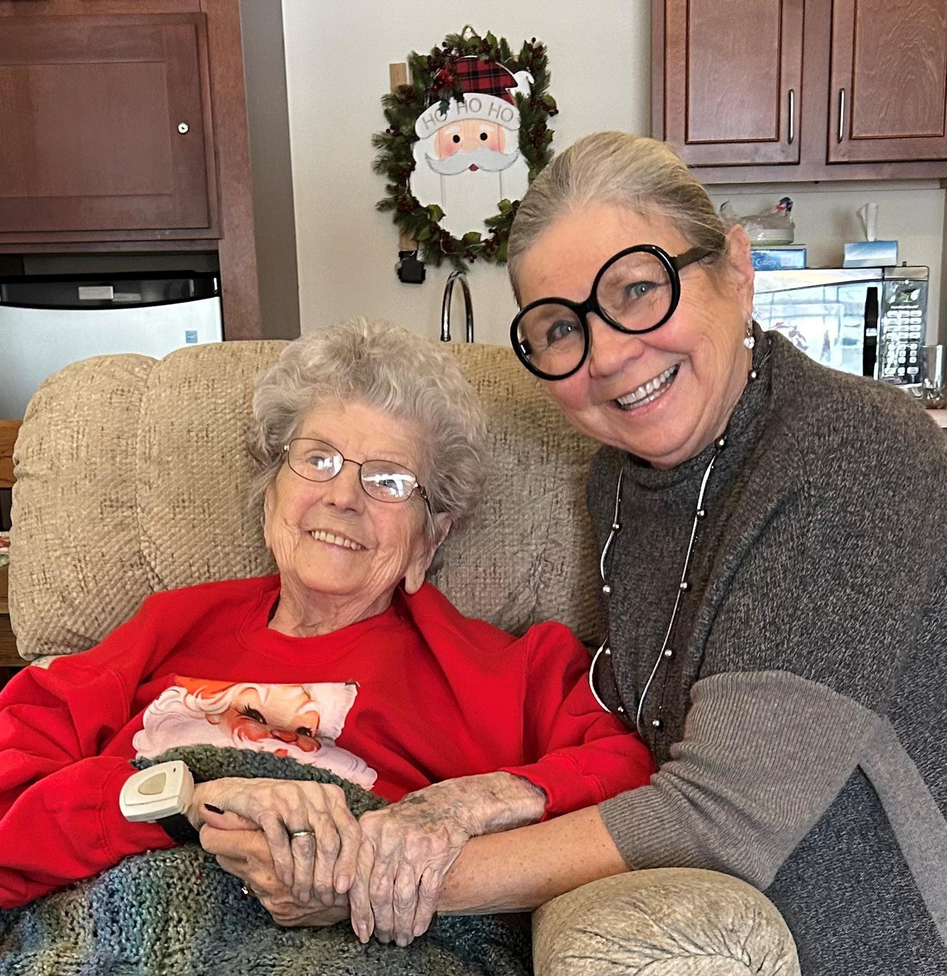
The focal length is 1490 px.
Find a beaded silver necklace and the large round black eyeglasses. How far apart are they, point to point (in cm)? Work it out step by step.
Beaded silver necklace: pixel (682, 584), depth ≈ 128.4 cm
Large round black eyeglasses: pixel (611, 299), depth ≈ 125.5 cm
Gap in the image plane ≈ 25.0 cm
Depth gap = 128.4 - 125.5 = 2.9 cm
Total distance = √(gap in the image plane² + depth gap²) = √(25.0² + 2.9²) = 25.2 cm
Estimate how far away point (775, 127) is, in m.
2.360
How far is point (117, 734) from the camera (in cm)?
136.9
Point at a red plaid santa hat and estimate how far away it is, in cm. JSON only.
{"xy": [477, 96], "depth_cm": 253.6}
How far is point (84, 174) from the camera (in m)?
2.320
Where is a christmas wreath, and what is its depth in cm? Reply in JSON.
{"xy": [458, 104], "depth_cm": 254.7}
